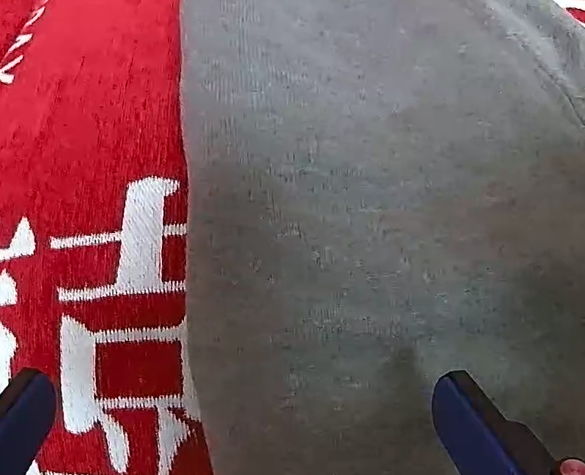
Prompt: What distance separates the grey garment at pixel (391,216) from the camera?
Response: ~144 millimeters

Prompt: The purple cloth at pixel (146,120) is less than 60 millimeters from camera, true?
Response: I can't answer that: there isn't a purple cloth in the photo.

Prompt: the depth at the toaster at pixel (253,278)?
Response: I'd need a view that shows the toaster, and this one doesn't.

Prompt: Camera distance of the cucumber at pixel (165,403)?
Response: I'd need a view that shows the cucumber, and this one doesn't.

